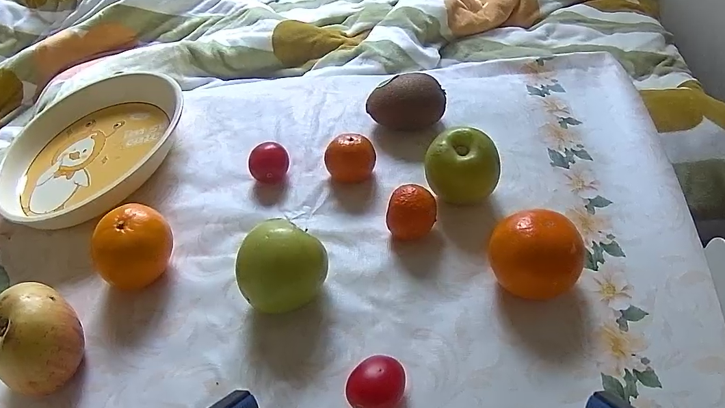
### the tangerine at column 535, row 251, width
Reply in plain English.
Somewhere near 2.2 inches.

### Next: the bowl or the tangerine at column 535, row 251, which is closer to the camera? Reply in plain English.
That's the tangerine.

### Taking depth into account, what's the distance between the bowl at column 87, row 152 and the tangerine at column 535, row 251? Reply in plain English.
My estimate is 15.6 inches.

